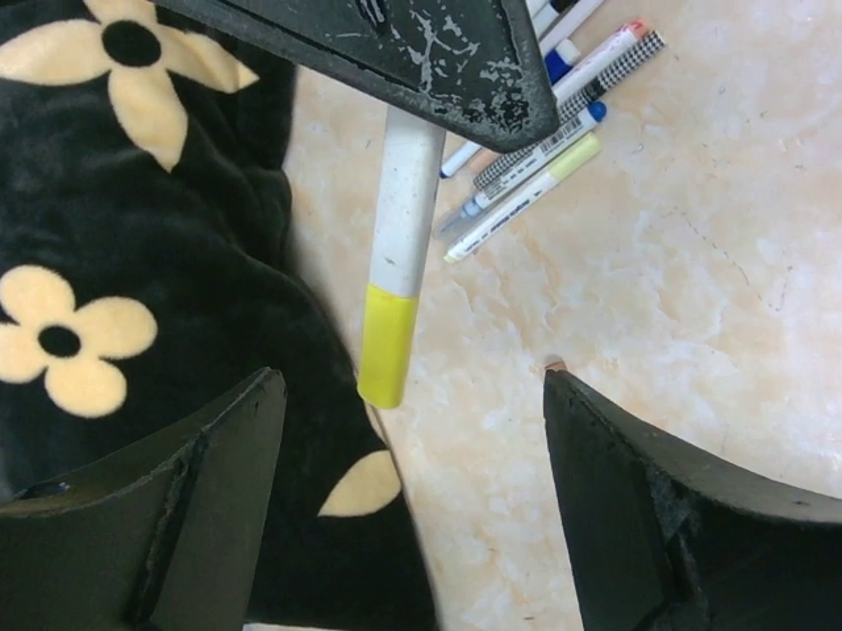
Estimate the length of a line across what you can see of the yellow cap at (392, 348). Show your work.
True span ≈ 1.2 cm
Endpoints: (362, 344), (410, 351)
Apparent span = √((410 − 362)² + (351 − 344)²) = 49 px
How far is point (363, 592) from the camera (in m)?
0.423
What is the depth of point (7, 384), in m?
0.368
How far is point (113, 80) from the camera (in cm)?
36.6
